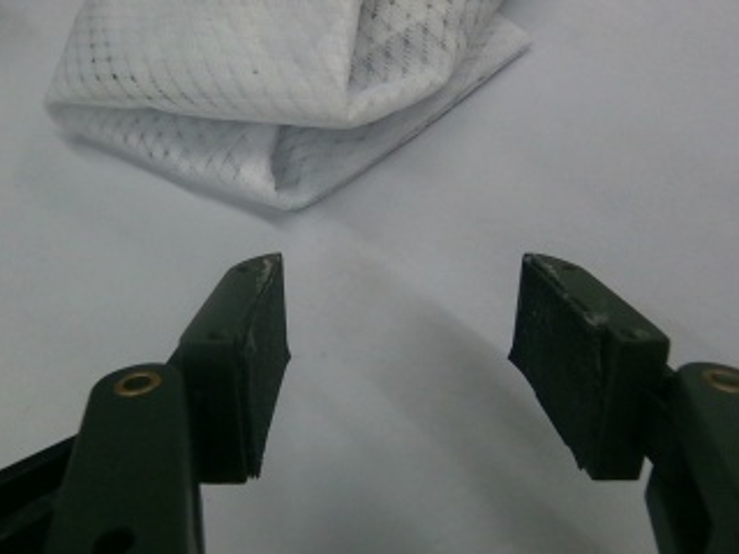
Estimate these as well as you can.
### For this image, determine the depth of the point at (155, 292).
149 mm.

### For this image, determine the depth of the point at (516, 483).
113 mm.

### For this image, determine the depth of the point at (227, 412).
69 mm.

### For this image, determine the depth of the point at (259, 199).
155 mm.

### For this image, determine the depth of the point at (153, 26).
151 mm.

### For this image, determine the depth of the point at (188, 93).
143 mm.

